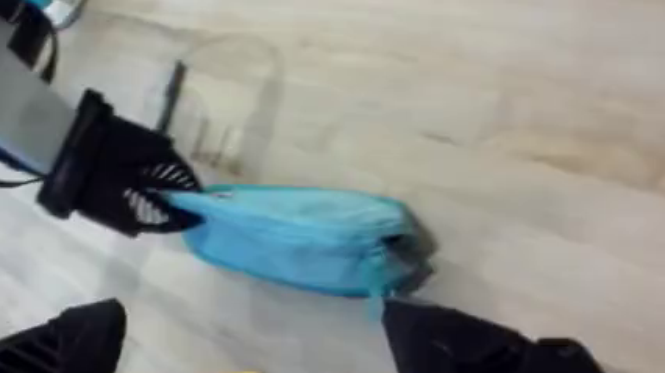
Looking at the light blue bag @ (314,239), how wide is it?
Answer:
approx. 3.1 inches
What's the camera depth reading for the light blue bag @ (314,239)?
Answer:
approx. 16.0 inches
